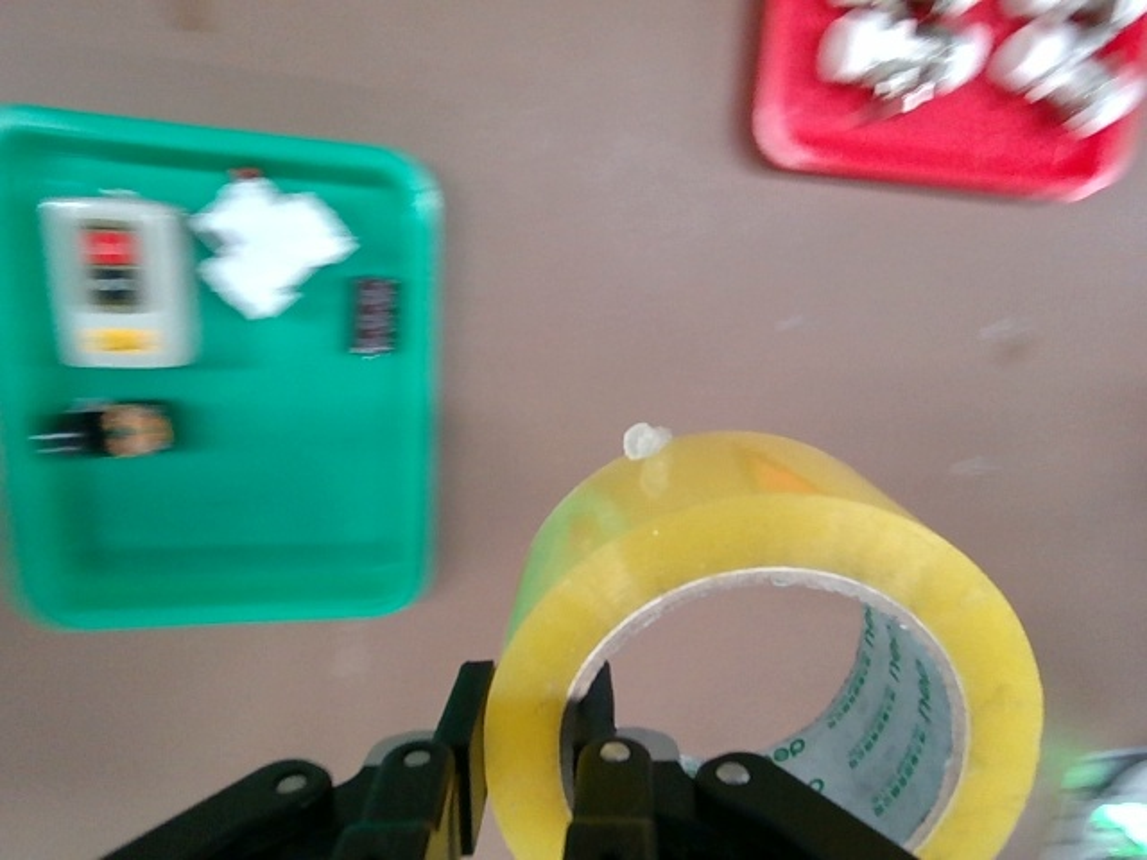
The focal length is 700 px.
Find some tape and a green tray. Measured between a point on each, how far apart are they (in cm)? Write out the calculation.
Tape: pixel (925, 742), depth ≈ 15.3 cm
Green tray: pixel (289, 506), depth ≈ 51.3 cm
Offset across the image ≈ 29.2 cm
Depth offset = 51.3 - 15.3 = 36.0 cm
Total distance = √(offset across the image² + depth offset²) = √(29.2² + 36.0²) = 46.4 cm
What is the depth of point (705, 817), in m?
0.11
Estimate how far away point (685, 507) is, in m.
0.13
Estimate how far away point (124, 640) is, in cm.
51.3
